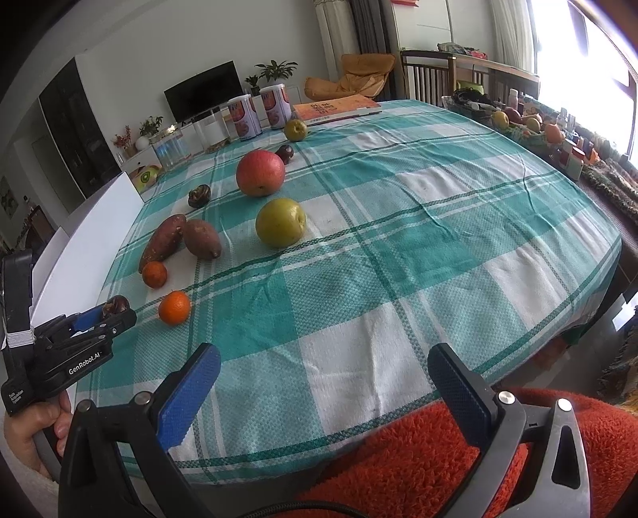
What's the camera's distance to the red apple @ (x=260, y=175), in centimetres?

roughly 28.1 cm

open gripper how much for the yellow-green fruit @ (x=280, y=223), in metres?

roughly 0.049 m

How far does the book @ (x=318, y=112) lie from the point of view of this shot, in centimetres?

roughly 51.0 cm

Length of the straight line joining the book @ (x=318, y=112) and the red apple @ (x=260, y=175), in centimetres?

roughly 36.4 cm

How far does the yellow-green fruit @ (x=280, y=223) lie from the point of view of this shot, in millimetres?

roughly 218 mm

